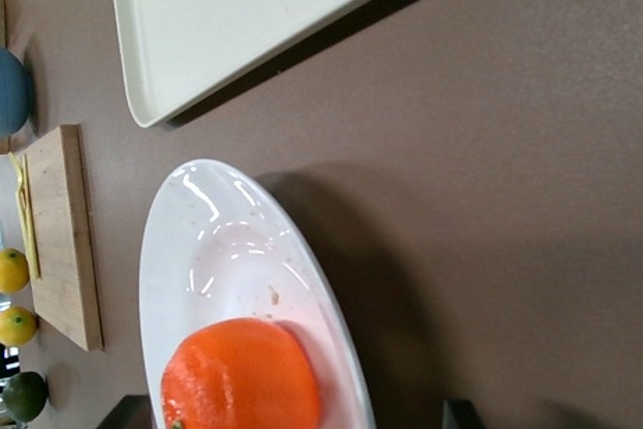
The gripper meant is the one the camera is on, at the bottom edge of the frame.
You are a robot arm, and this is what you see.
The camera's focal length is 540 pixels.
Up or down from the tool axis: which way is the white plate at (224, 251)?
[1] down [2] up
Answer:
2
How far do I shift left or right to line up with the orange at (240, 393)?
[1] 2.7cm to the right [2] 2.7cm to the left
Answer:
2
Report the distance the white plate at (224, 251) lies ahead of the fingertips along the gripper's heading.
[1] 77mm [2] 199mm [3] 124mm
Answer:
3
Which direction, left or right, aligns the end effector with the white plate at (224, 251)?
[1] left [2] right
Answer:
1
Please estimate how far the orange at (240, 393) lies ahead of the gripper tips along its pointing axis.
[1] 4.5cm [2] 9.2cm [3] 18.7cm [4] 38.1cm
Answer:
1
